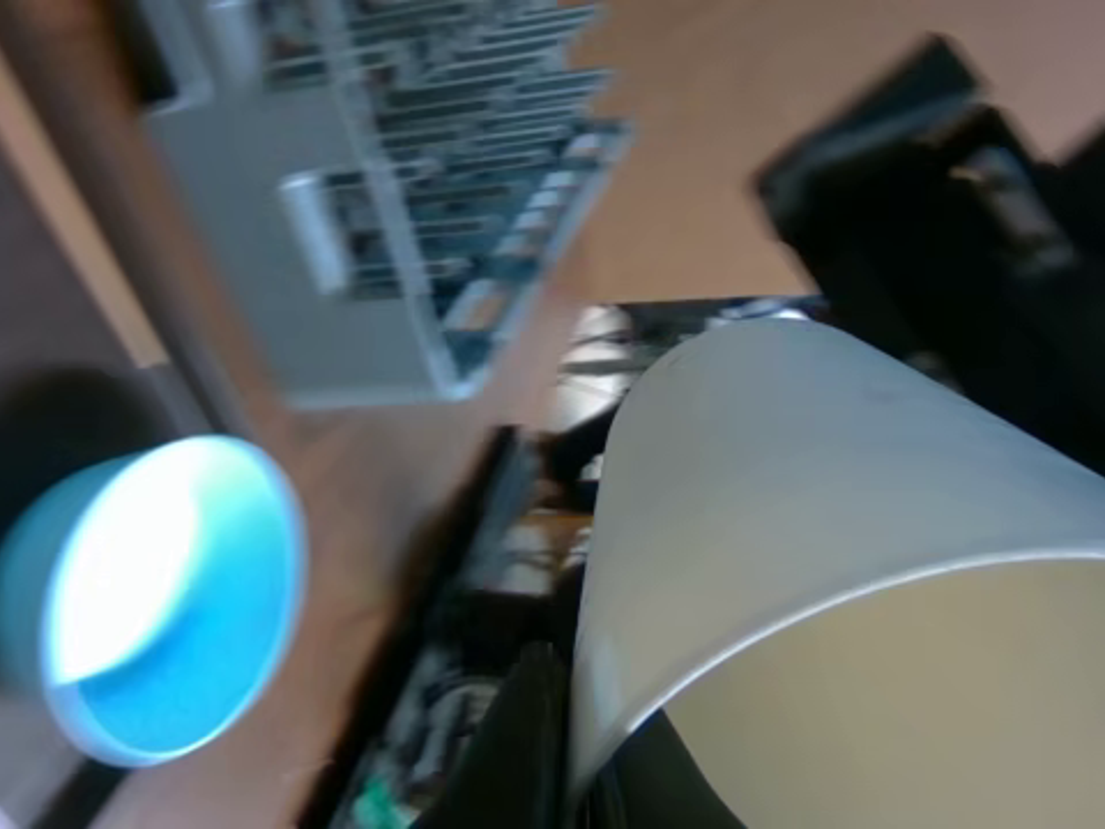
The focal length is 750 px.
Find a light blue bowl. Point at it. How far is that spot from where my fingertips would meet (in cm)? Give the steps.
Where the fingertips would meet: pixel (555, 680), depth ≈ 9.5 cm
Light blue bowl: pixel (146, 586), depth ≈ 31.0 cm
Ahead = object depth - fingertip depth = 31.0 - 9.5 = 21.5 cm
Right of the fingertips ≈ -17.3 cm
Down from the fingertips ≈ 3.7 cm
Straight-line distance = √(ahead² + right² + down²) = √(21.5² + (-17.3)² + 3.7²) = 27.8 cm
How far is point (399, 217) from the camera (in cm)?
32.4
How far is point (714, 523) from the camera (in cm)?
8.4
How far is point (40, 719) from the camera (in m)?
0.274
